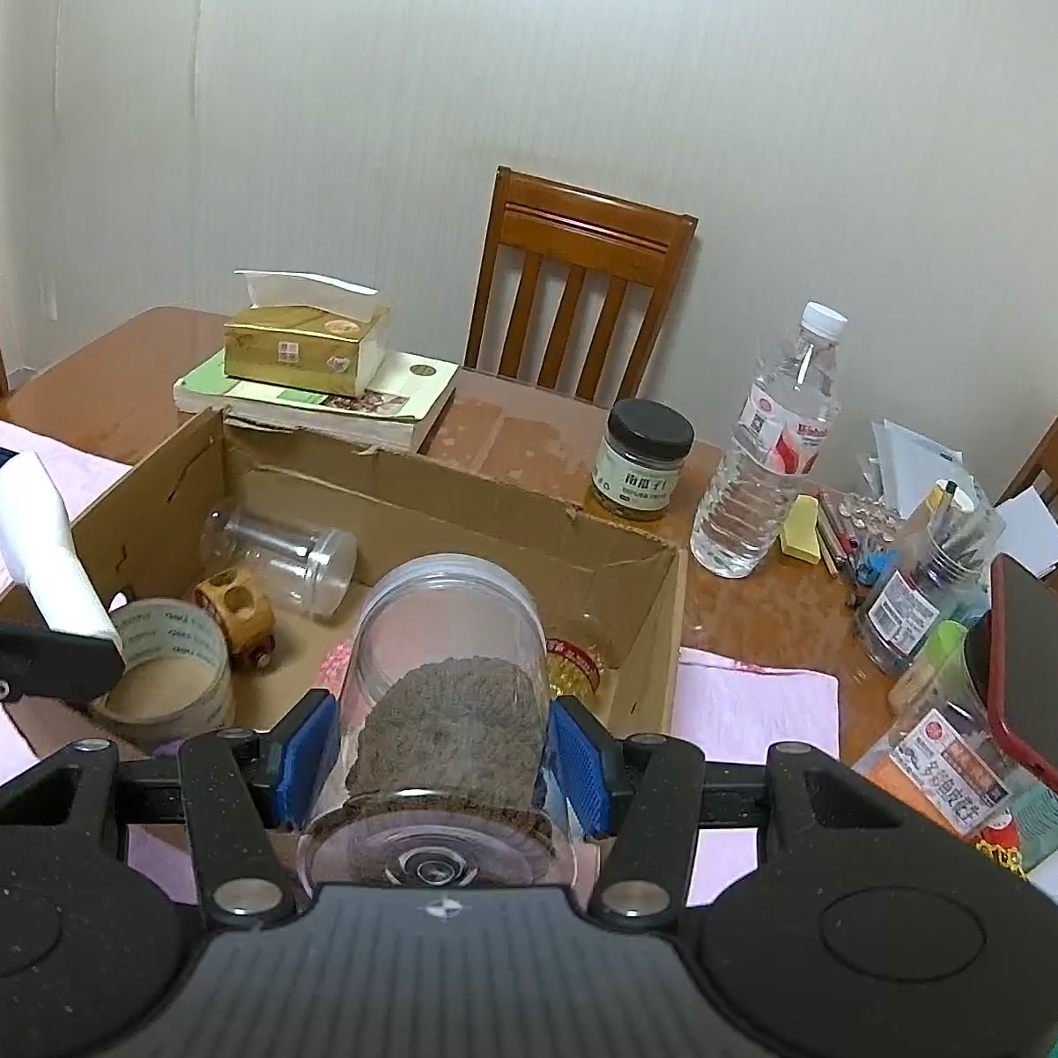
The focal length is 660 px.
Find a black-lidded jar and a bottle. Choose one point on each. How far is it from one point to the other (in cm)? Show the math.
Black-lidded jar: pixel (649, 437), depth: about 48.3 cm
Bottle: pixel (781, 429), depth: about 40.3 cm
Difference across the image: about 7.4 cm
Depth difference = 48.3 - 40.3 = 8.0 cm
Distance = sqrt(difference across the image^2 + depth difference^2) = sqrt(7.4^2 + 8.0^2) = 10.9 cm
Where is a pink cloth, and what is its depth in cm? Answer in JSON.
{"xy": [732, 707], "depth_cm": 39.1}
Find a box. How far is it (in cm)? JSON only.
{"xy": [297, 346], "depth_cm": 54.5}
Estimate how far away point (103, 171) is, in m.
1.345
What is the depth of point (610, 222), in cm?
106.0
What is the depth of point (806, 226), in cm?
96.2
